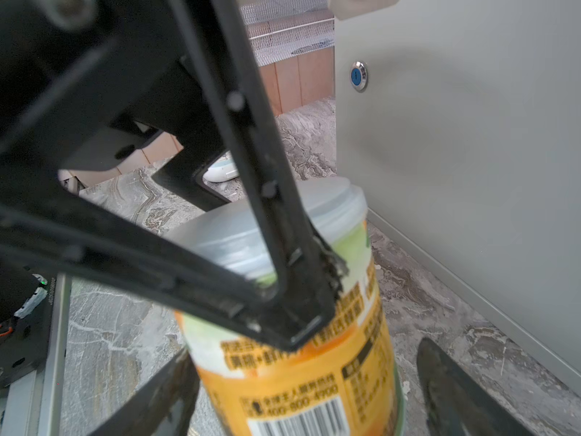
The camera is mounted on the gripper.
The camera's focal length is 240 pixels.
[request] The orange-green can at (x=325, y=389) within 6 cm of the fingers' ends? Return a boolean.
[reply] true
